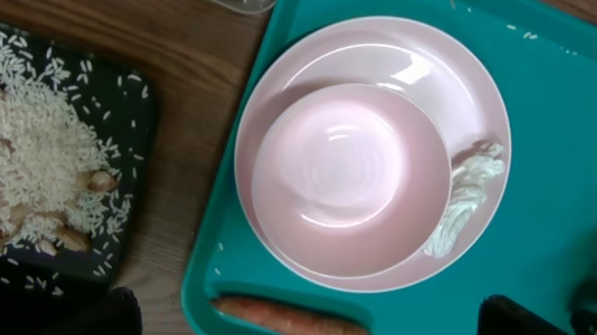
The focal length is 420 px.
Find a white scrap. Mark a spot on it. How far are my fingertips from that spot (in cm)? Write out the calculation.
Where the fingertips would meet: pixel (306, 311), depth ≈ 9.5 cm
White scrap: pixel (464, 192), depth ≈ 28.9 cm
Forward = object depth - fingertip depth = 28.9 - 9.5 = 19.4 cm
Right of the fingertips ≈ 10.7 cm
Down from the fingertips ≈ -1.3 cm
Distance = √(forward² + right² + down²) = √(19.4² + 10.7² + (-1.3)²) = 22.2 cm
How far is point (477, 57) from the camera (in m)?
0.292
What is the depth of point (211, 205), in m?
0.283
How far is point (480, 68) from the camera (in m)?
0.275
